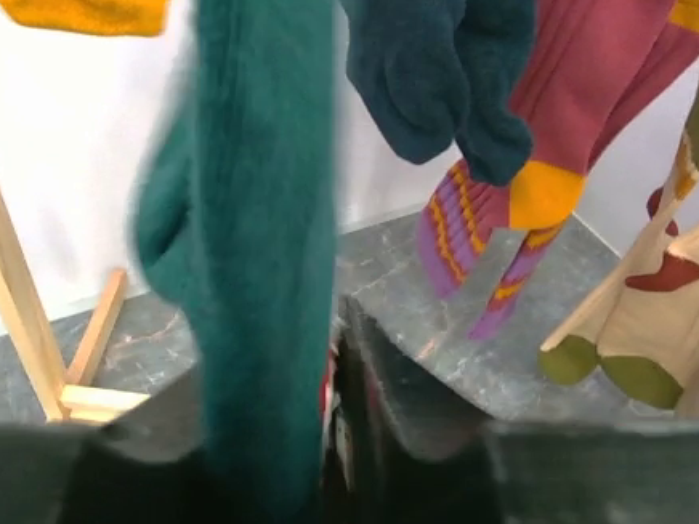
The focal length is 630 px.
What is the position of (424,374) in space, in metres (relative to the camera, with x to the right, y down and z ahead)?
(0.011, 0.017, 0.098)

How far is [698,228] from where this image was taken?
1.270ft

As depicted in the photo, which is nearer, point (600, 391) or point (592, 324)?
point (592, 324)

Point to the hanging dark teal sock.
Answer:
(263, 159)

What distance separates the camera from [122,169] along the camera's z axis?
48.8 centimetres

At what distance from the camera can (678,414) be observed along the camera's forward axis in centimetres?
49.0

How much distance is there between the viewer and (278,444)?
0.220 ft

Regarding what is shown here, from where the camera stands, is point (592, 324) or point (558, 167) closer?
point (558, 167)

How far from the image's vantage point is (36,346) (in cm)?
38.7

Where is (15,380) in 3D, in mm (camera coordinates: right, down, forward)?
(-265, 94, 487)

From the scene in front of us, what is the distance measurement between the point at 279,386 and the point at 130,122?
17.51 inches

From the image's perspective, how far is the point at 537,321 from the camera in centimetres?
59.4

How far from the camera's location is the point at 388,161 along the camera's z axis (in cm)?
61.8

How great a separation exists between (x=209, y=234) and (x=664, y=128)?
65.7 cm

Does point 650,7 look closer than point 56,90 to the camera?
Yes

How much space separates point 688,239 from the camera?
1.287 ft

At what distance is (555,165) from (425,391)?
30.4 centimetres

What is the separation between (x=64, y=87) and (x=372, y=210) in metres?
0.332
